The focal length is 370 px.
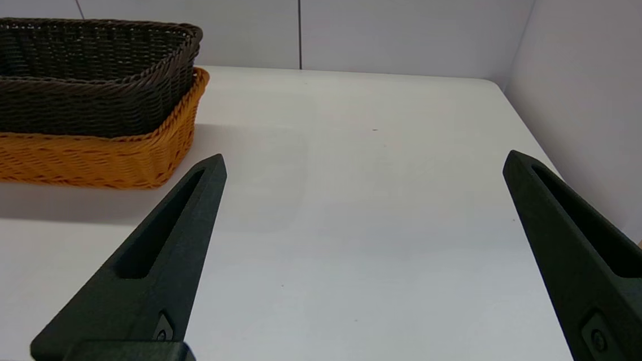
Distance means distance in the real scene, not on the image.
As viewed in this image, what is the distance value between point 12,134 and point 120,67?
0.18 m

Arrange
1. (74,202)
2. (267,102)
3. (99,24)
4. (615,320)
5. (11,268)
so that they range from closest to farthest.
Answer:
1. (615,320)
2. (11,268)
3. (74,202)
4. (99,24)
5. (267,102)

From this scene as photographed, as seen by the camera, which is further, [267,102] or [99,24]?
[267,102]

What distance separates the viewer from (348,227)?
1.193 feet

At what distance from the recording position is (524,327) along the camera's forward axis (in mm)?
278

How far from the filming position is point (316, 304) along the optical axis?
0.972ft

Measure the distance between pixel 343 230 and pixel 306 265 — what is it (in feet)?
0.18

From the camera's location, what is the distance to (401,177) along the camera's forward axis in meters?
0.43

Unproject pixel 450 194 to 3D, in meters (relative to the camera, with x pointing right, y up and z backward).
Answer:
(0.145, -0.015, -0.403)

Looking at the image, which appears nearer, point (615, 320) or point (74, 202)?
point (615, 320)

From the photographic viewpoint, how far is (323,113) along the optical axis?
55.0cm

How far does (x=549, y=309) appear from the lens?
0.29 meters

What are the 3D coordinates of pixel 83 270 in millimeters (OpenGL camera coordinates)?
(-209, -79, -325)

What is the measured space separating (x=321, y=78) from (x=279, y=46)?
0.10 metres

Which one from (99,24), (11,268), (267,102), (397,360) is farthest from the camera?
(267,102)

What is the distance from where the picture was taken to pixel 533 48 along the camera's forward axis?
1.852 ft

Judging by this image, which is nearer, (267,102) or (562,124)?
(562,124)

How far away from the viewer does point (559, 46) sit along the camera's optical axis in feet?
1.63

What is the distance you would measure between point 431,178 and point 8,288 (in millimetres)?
418

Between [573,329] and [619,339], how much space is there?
0.050ft

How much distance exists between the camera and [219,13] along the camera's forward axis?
63.0cm

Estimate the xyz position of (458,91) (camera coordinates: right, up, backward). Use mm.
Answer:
(234, 151, -610)

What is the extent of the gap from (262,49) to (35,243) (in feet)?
1.53
